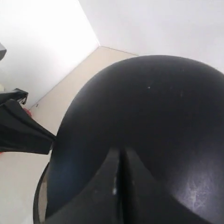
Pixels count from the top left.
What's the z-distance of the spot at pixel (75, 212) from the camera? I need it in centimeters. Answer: 6.6 cm
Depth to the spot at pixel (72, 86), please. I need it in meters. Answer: 0.961 m
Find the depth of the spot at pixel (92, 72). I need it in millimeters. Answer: 972 mm
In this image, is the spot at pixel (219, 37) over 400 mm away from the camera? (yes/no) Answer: yes
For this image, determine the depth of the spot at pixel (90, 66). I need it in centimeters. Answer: 100.1 cm
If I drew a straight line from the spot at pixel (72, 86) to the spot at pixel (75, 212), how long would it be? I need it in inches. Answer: 36.2 in
